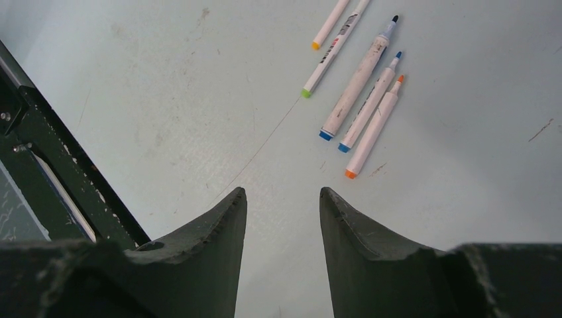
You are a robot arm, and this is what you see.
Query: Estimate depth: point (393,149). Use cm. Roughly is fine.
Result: around 28 cm
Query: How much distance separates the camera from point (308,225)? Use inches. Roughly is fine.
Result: around 12 in
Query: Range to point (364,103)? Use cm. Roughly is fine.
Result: around 28 cm
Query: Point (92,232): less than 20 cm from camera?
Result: nope
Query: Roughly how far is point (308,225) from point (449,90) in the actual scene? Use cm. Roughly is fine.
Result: around 19 cm
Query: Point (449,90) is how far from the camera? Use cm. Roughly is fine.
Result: around 27 cm
